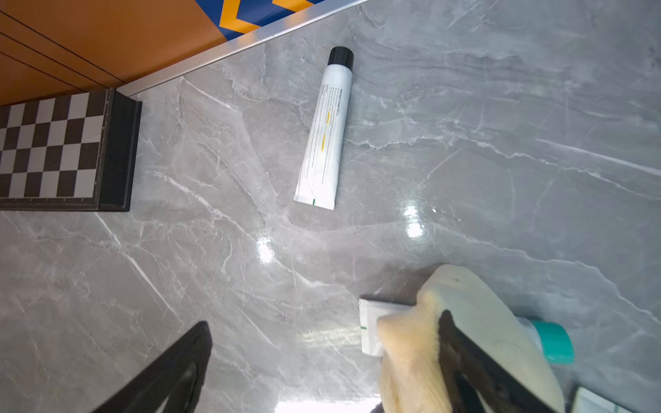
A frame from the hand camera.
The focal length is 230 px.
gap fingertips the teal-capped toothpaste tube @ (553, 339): 202 millimeters
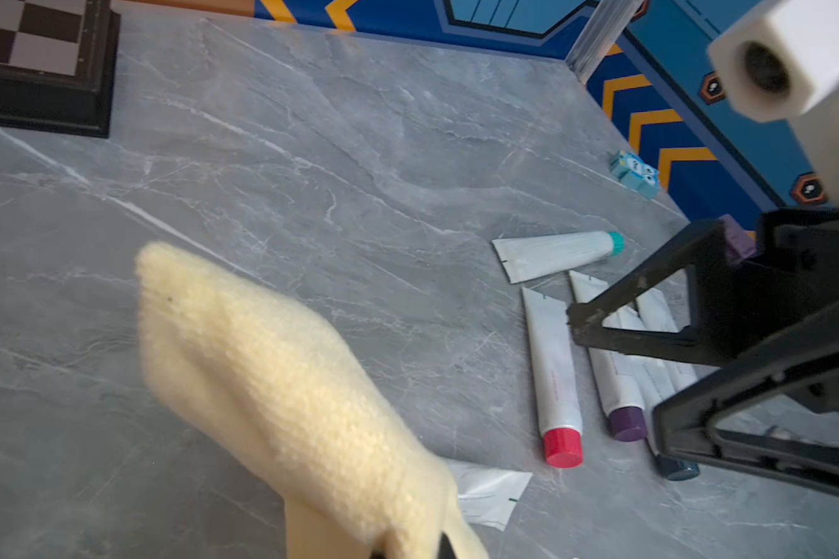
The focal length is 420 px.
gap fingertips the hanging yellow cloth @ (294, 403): 43 millimeters
